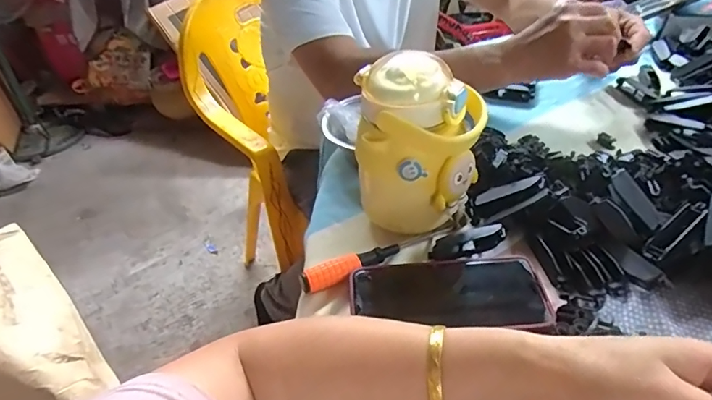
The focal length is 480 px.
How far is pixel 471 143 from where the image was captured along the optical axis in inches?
16.09

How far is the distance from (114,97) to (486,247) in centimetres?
259.1

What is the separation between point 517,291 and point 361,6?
26.17 inches

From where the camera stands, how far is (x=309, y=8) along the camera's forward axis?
2.433 feet

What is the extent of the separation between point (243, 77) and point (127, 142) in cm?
139.8

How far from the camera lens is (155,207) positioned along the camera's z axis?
6.647 feet

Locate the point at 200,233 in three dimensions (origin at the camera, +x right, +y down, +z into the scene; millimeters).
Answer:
(-572, 123, 1784)

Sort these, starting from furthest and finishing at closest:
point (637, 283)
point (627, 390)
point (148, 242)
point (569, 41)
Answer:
point (148, 242) → point (569, 41) → point (637, 283) → point (627, 390)

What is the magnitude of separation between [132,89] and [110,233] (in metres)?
1.09

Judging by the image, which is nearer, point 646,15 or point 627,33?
point 627,33

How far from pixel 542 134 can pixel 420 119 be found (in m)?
0.28

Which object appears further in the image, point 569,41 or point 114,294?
point 114,294

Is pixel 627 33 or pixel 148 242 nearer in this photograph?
pixel 627 33

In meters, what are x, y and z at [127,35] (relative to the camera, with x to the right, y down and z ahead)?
(-1.170, -0.843, 2.480)

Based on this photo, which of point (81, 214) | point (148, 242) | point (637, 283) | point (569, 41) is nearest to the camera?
point (637, 283)

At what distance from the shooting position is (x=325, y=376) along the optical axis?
30.5 cm

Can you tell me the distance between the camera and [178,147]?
237.8 centimetres

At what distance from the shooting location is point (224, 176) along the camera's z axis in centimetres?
211.0

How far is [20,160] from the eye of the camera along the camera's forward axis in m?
2.37

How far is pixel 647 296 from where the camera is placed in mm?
402

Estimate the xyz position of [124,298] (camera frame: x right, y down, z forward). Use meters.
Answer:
(-0.759, 0.324, 1.589)

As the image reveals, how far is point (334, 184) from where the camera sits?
56.9cm

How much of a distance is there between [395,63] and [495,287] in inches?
8.31
